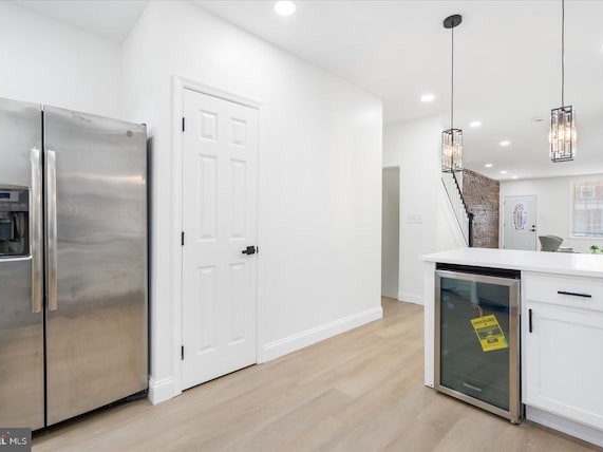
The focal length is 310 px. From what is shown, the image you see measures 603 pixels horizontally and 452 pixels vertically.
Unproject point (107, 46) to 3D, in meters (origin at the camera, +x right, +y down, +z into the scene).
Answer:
(-1.66, -1.52, 2.61)

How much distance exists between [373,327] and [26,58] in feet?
13.0

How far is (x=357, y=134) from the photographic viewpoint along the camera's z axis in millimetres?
3649

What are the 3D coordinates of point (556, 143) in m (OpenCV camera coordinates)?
(1.81, -0.59, 2.25)

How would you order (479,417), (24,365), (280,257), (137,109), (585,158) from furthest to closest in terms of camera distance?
(585,158) > (280,257) > (137,109) > (479,417) > (24,365)

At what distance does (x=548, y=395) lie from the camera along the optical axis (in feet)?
5.88

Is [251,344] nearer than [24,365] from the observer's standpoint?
No

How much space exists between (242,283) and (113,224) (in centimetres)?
104

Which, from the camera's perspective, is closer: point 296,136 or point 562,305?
point 562,305

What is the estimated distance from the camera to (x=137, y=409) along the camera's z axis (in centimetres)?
199

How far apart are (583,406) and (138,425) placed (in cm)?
250

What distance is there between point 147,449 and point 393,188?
458cm

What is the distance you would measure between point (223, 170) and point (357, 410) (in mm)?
1940

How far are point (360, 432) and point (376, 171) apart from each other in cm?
288

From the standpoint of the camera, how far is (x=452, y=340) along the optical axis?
85.9 inches

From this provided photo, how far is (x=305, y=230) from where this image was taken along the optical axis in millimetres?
3070

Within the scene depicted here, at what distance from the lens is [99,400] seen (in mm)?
1892

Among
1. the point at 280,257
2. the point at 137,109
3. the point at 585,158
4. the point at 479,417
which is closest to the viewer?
the point at 479,417

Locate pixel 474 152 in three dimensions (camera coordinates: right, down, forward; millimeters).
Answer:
(4155, -1763, 7545)

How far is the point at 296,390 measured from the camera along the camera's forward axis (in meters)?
2.25

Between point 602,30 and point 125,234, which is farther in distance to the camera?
point 602,30

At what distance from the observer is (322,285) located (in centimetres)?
324

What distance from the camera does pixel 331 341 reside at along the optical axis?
10.4ft
